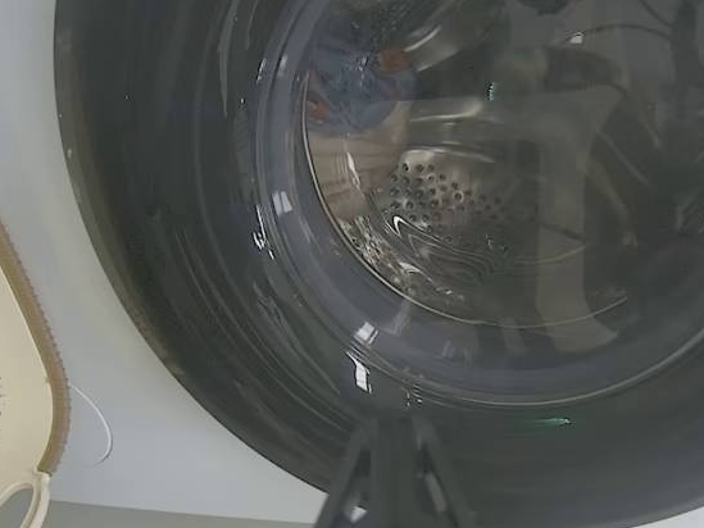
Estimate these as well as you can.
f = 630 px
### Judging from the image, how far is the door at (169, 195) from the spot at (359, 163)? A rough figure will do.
0.11 meters

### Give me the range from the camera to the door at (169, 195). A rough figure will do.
0.35 meters

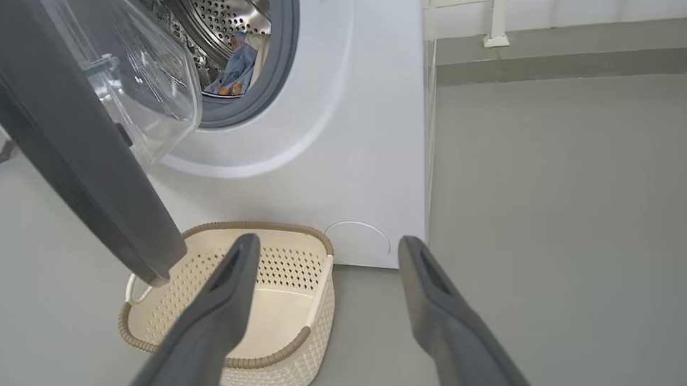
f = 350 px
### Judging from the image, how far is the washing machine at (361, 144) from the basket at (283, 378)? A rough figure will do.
0.28 meters

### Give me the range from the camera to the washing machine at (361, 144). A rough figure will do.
0.43 meters

